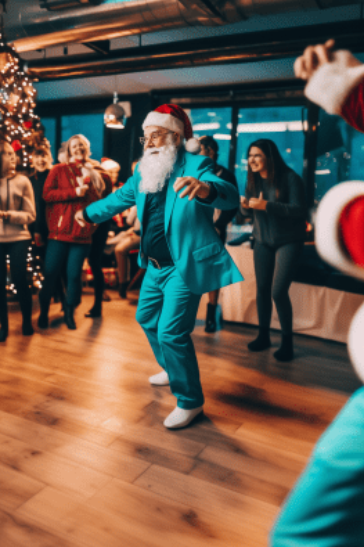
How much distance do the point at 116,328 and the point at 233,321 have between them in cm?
113

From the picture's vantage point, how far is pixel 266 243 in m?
3.45

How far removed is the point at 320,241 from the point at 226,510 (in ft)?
4.37

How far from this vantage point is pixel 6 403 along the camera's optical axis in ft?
8.14

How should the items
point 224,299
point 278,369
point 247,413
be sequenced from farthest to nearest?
1. point 224,299
2. point 278,369
3. point 247,413

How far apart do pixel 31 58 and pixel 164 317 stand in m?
5.40

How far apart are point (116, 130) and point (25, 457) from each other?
5.99m

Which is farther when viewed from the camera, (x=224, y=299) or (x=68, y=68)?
(x=68, y=68)

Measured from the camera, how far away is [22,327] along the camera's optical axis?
3598mm

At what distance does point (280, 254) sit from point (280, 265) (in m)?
0.08

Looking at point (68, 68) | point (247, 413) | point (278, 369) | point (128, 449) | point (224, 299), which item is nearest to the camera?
point (128, 449)

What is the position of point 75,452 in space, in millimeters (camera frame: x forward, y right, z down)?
(2072, -470, 776)

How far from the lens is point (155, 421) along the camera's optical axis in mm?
2412

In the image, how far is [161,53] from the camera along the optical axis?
4524mm

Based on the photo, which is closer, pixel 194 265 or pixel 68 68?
pixel 194 265

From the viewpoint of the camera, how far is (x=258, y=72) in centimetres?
555

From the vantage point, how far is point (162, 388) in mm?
2848

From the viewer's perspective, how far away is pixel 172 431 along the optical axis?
2.33 metres

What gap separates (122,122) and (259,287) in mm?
2743

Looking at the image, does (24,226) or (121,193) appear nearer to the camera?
(121,193)

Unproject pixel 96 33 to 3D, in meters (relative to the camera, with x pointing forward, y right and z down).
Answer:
(3.65, -0.71, -1.98)

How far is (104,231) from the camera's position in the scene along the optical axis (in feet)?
14.2

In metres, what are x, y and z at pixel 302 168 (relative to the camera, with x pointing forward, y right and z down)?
(6.02, 1.54, -1.36)
